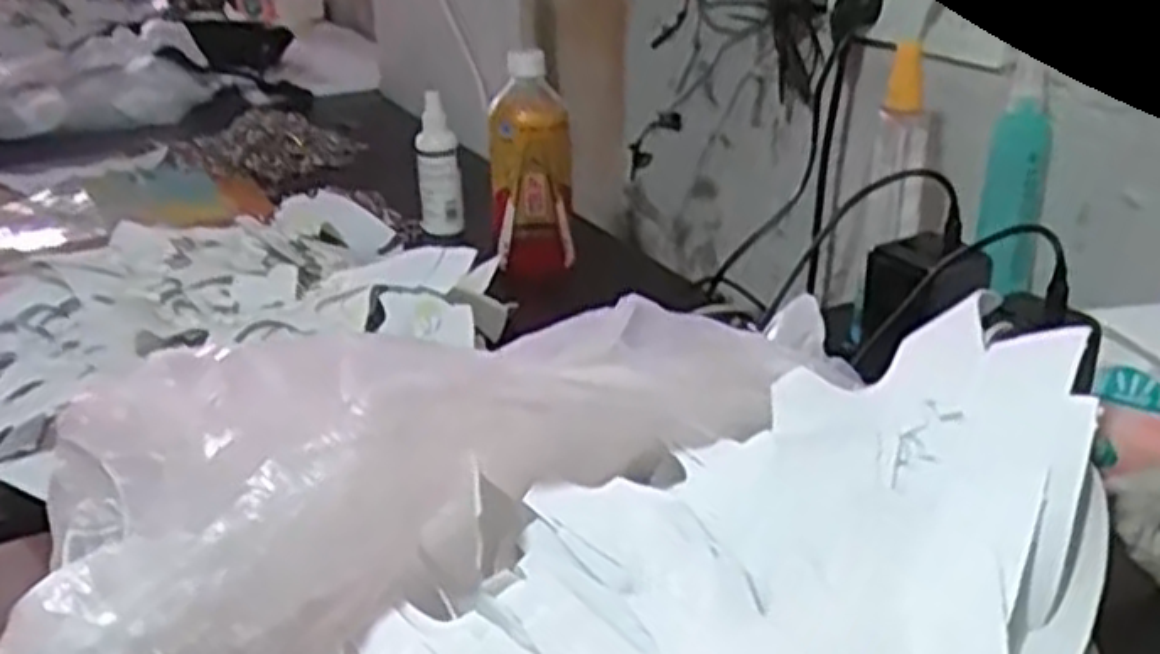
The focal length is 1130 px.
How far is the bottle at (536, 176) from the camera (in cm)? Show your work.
Opposite edges: (527, 48), (537, 277)
Actual size ≈ 18.9 cm
Size in pixels = √((537 − 527)² + (277 − 48)²) = 229 px
Distance = focal length × actual size ÷ size in pixels = 1130 × 18.9 ÷ 229 = 93.3 cm
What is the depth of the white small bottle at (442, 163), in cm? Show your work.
Opposite edges: (432, 90), (444, 237)
Actual size ≈ 13.4 cm
Size in pixels = √((444 − 432)² + (237 − 90)²) = 147 px
Distance = focal length × actual size ÷ size in pixels = 1130 × 13.4 ÷ 147 = 103.0 cm
